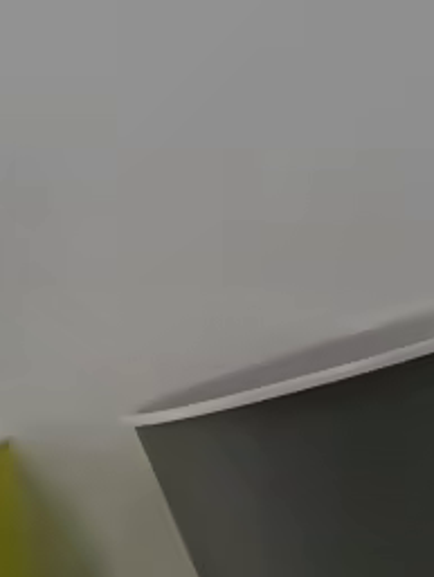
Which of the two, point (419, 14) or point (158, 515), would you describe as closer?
point (419, 14)

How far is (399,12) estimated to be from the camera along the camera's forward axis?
456mm

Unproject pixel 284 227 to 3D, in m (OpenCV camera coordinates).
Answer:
(0.036, -0.030, 0.479)

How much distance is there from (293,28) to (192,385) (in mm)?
195

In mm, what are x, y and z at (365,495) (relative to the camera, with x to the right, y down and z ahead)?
(50, 70, 291)

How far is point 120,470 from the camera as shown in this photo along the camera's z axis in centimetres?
52.6

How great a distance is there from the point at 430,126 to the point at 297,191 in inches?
2.88

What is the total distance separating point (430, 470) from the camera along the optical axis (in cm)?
28.8

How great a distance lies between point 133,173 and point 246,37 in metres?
0.093

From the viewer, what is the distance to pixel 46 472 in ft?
1.783

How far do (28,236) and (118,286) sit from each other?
0.064m

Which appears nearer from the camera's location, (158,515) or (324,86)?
(324,86)

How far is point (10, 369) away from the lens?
545 mm

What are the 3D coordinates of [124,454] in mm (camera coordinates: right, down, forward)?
(-56, 101, 524)

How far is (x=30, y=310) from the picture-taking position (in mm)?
536

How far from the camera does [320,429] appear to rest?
291 millimetres

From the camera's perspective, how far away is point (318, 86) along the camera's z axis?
1.540 ft

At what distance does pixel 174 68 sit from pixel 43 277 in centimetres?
14.0

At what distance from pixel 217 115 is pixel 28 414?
0.697 ft

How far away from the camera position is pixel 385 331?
1.516 ft
